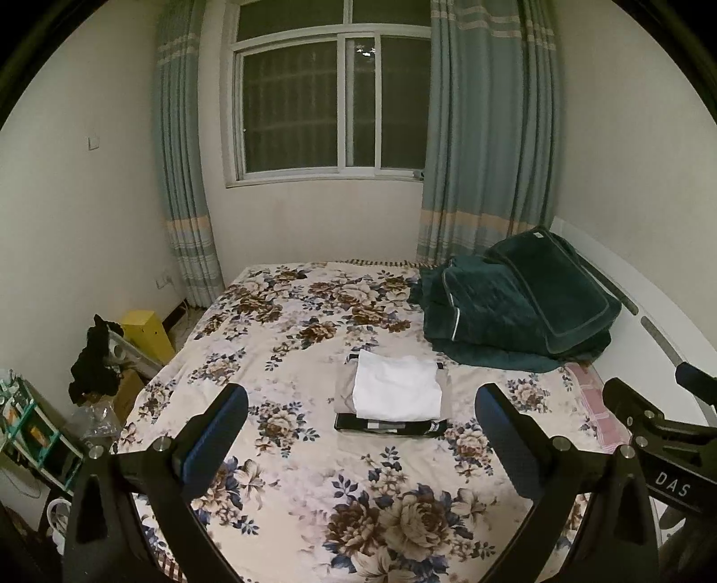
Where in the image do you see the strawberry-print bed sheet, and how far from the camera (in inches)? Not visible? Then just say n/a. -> n/a
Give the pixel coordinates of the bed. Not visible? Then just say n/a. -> (x=287, y=485)
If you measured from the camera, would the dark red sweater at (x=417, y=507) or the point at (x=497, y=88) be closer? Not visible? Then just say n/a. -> n/a
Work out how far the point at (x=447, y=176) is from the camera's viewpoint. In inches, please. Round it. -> Approximately 57 in.
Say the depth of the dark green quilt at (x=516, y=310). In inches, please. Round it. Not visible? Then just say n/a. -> Approximately 37 in.
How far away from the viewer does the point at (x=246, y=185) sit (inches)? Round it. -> Somewhere near 66 in.
